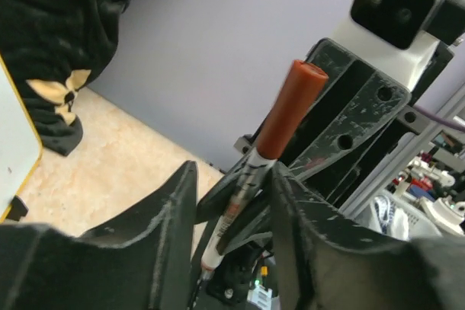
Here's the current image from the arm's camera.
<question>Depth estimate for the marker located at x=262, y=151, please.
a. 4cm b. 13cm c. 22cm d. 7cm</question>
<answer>b.</answer>
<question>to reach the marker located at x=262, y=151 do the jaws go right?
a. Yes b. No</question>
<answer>a.</answer>
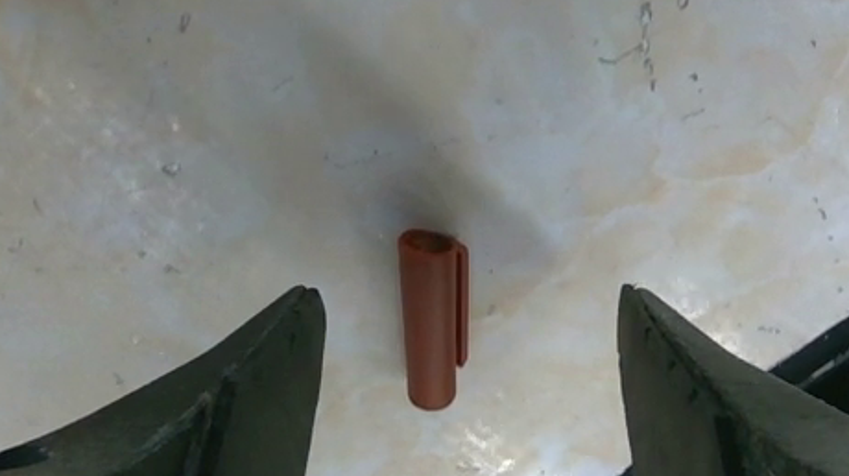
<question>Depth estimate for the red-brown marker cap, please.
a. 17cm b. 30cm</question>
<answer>a.</answer>
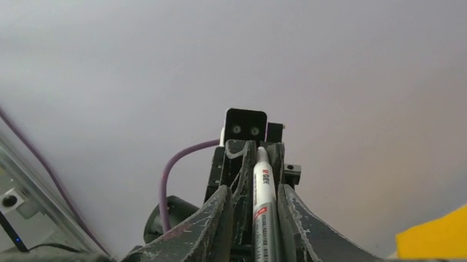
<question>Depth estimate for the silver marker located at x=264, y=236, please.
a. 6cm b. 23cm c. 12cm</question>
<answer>c.</answer>
